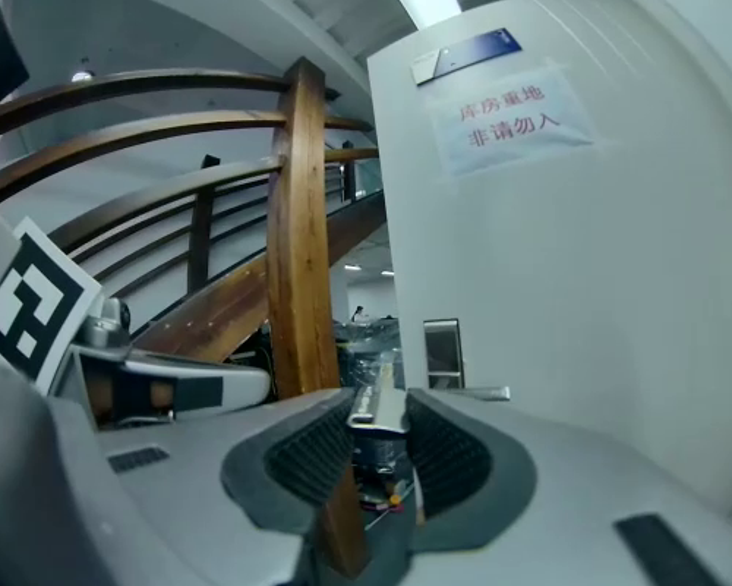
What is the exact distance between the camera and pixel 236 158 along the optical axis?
5.709 ft

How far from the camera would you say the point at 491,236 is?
348mm

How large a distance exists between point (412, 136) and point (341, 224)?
2.090ft

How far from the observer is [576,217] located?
0.851ft

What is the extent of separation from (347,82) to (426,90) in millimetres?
781

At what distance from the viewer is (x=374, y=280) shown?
11.023 feet

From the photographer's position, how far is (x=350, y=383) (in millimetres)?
1061

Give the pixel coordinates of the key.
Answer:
(378, 405)

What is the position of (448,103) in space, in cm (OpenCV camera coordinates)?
(18.0, -42.4, 37.6)

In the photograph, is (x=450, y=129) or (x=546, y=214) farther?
(x=450, y=129)

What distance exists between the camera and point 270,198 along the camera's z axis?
69.8 cm

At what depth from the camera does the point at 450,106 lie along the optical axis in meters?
0.375

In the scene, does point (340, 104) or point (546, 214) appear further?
point (340, 104)

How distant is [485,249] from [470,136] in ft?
0.783

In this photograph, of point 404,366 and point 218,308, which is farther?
point 218,308

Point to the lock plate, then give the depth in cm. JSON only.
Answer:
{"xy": [441, 352], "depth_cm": 40.0}

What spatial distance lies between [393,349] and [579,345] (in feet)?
3.123

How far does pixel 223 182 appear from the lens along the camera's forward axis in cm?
50.9

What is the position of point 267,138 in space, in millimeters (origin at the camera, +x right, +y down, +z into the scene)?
(-1090, -1634, 1974)
